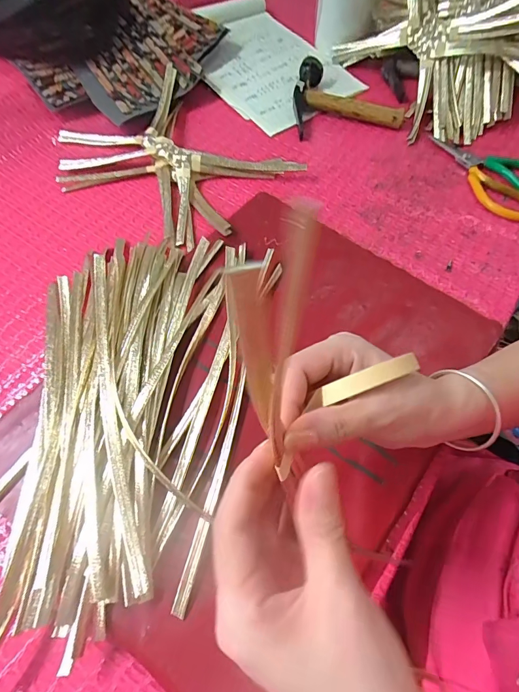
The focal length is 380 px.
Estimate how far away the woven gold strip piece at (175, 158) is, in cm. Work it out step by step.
Opposite edges: (57, 138), (304, 169)
True span ≈ 30.7 cm
Apparent span = √((304 − 57)² + (169 − 138)²) = 249 px
Depth = focal length × true span / apparent span = 380 × 30.7 / 249 = 46.9 cm
